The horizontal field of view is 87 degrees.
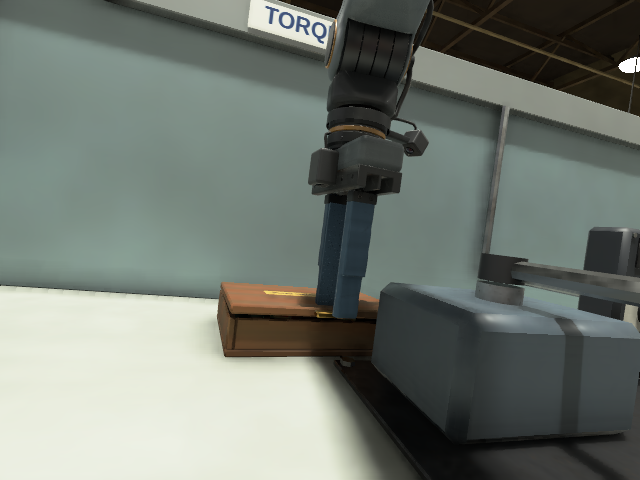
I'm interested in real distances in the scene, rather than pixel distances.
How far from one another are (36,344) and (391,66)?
44.4cm

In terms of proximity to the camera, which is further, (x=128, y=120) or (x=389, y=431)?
(x=128, y=120)

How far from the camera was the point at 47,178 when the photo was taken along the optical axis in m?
0.522

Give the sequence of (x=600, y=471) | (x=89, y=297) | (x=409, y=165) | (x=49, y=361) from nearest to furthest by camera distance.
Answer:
1. (x=600, y=471)
2. (x=49, y=361)
3. (x=89, y=297)
4. (x=409, y=165)

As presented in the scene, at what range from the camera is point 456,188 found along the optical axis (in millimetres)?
729

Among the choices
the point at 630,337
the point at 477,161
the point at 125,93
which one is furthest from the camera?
the point at 477,161

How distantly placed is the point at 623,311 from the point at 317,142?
512mm

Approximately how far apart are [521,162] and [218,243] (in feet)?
2.258

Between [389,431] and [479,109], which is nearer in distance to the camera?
[389,431]

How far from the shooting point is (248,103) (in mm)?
599

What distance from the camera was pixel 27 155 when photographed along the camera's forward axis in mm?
513

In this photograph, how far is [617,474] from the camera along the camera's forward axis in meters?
0.227

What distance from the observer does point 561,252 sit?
0.823 m

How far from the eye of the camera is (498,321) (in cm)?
23.7

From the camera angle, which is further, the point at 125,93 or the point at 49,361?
the point at 125,93

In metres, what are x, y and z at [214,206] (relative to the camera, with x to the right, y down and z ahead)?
(-0.185, -0.059, 0.593)

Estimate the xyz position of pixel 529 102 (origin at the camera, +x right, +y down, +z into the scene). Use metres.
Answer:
(0.461, -0.303, 0.746)

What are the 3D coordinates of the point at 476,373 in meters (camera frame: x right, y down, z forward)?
(0.105, 0.090, 0.227)

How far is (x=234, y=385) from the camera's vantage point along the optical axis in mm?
295

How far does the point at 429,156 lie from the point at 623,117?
542 mm

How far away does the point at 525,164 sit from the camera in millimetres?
777

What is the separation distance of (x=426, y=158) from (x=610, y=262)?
0.375 meters

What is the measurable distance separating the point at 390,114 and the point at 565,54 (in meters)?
15.934
